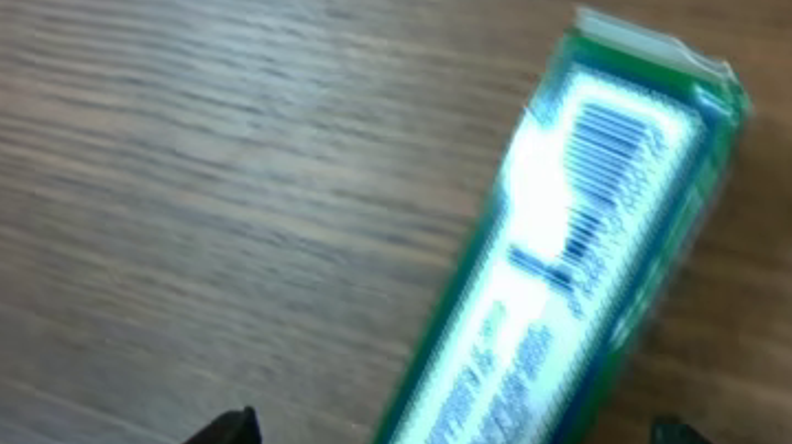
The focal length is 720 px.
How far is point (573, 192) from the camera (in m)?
0.09
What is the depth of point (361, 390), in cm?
12.9
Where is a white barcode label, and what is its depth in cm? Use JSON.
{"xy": [597, 161], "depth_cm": 8.6}
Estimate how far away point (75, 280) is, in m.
0.15
